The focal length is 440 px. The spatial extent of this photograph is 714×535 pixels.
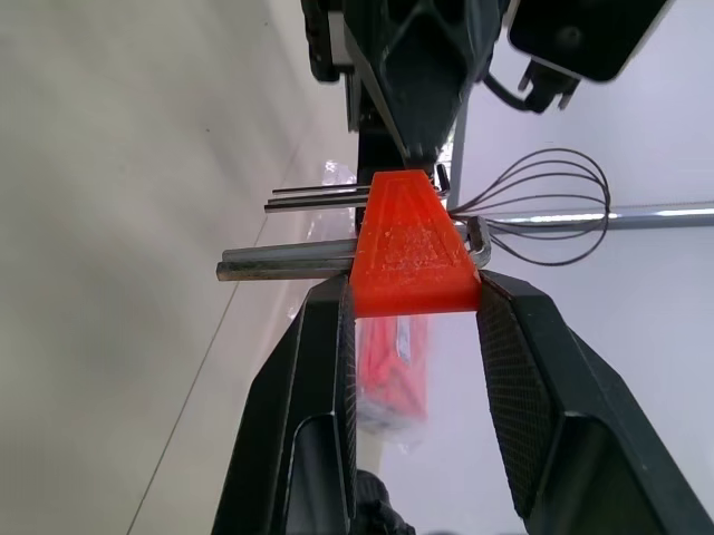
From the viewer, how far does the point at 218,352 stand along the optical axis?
0.968 feet

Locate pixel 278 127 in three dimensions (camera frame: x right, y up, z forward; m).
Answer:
(-0.068, 0.126, 0.397)

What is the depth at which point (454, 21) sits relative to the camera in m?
0.09

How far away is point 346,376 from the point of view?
0.218 feet

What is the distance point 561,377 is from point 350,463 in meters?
0.03

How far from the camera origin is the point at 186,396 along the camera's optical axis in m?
0.27

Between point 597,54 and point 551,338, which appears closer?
point 551,338

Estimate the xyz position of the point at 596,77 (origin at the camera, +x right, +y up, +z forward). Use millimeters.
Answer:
(80, 63, 145)

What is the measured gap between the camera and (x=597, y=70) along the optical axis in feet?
0.47

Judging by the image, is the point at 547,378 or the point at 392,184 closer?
the point at 547,378

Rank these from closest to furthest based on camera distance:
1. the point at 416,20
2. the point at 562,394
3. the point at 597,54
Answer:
the point at 562,394 → the point at 416,20 → the point at 597,54

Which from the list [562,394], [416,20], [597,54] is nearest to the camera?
[562,394]

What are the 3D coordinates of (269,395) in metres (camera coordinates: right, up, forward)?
(-0.012, -0.019, 0.064)

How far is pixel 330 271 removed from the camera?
4.41 inches

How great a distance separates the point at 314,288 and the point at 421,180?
0.04m

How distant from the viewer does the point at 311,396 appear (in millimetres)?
62

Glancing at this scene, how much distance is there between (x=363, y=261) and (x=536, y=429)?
0.05 metres

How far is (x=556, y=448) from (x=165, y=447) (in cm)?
24.3

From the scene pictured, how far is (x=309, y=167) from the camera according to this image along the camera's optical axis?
45.0cm

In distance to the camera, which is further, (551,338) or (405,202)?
(405,202)

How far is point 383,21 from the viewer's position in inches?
3.45
